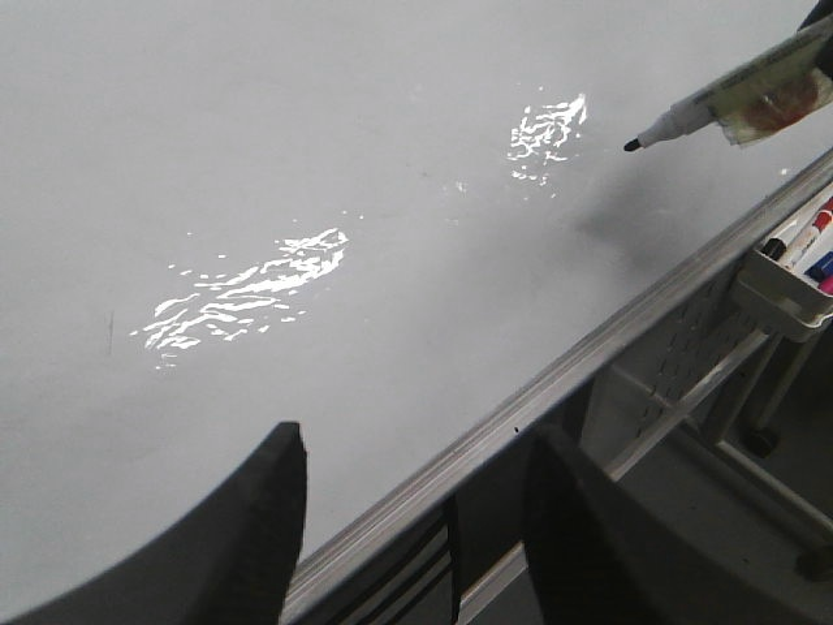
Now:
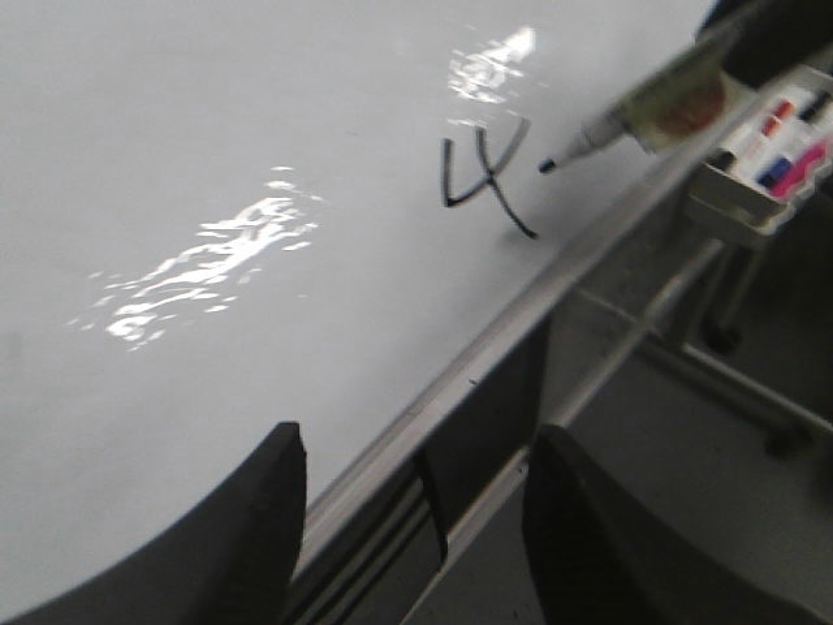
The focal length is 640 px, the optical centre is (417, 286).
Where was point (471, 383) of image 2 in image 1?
[516, 431]
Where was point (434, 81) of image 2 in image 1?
[506, 136]
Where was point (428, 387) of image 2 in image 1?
[472, 429]
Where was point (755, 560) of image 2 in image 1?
out of view
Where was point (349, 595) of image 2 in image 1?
out of view
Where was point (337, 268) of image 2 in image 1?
[398, 300]
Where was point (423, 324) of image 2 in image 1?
[473, 366]
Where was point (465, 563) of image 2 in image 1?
out of view
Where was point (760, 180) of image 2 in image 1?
[810, 272]
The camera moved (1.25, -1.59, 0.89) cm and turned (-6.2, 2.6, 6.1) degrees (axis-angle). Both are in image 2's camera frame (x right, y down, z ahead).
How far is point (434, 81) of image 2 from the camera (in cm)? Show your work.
Match in image 1: (506, 136)
Lens distortion: small
With the camera's turn undone = (506, 136) rotated by (6.2, -2.6, -6.1) degrees = (458, 54)
Disparity in y = 54 - 81 = -27 px
Pixels from centre = 54 - 286 = -232 px
Depth = (focal length * move down - pixels from centre * move ahead) / disparity = (640 * (-1.59) - (-232) * 0.89) / (-27) = (-1017.6 - (-206.48)) / (-27) = -811.12 / (-27) = 30.0 cm
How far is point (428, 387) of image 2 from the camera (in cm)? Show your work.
Match in image 1: (472, 429)
Lens distortion: small
With the camera's turn undone = (472, 429) rotated by (6.2, -2.6, -6.1) degrees = (453, 353)
Disparity in y = 353 - 387 = -34 px
Pixels from centre = 353 - 286 = 67 px
Depth = (focal length * move down - pixels from centre * move ahead) / disparity = (640 * (-1.59) - 67 * 0.89) / (-34) = (-1017.6 - 59.63) / (-34) = -1077.23 / (-34) = 31.7 cm
